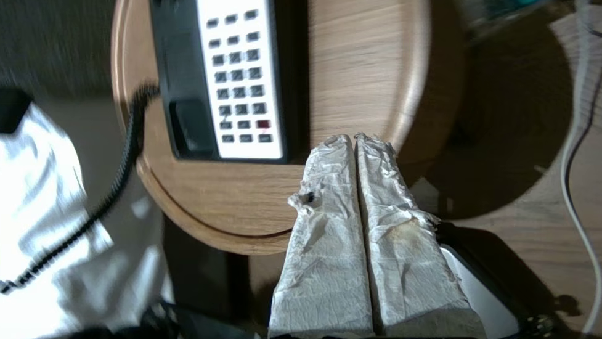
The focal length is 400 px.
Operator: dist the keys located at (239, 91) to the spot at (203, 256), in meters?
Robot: 0.763
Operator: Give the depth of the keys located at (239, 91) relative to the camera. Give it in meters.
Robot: 0.350
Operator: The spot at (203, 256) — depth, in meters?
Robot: 1.028
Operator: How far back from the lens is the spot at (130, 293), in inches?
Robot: 34.2
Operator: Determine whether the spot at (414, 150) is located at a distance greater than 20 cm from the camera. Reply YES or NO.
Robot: YES
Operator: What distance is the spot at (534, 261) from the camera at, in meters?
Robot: 0.786
